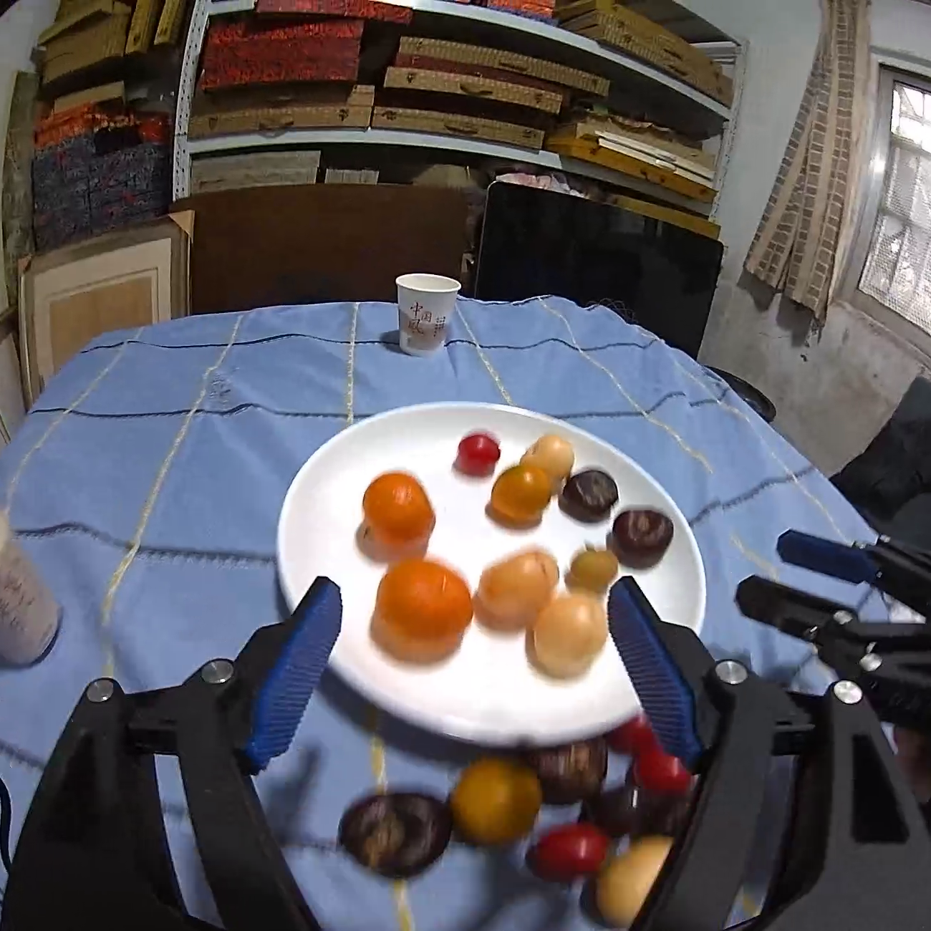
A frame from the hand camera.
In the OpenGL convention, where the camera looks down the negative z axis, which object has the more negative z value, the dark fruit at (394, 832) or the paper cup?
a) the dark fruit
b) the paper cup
b) the paper cup
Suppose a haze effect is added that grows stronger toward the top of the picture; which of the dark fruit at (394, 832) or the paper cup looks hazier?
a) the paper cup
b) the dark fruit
a) the paper cup
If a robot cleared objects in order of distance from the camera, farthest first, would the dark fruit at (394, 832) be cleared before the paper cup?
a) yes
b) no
b) no
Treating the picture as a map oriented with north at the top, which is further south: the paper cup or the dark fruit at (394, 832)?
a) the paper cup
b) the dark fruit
b) the dark fruit
